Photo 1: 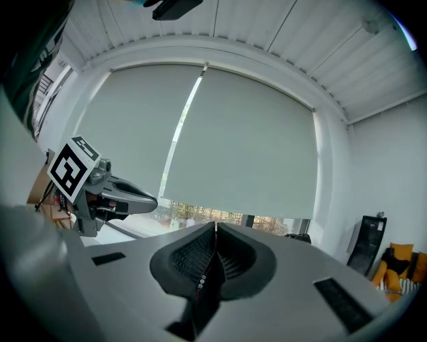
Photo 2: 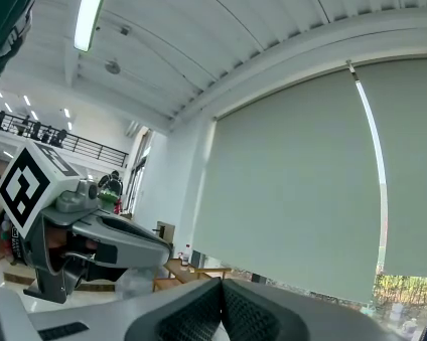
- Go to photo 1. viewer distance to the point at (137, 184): 867 mm
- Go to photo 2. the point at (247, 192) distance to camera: 1467 mm
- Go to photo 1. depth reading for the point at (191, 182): 912 mm
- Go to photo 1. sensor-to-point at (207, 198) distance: 913 mm
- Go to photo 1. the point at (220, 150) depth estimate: 971 mm
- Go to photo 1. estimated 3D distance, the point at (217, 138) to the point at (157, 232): 1278 mm
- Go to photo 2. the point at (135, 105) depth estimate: 2668 mm
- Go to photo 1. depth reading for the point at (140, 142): 908 mm
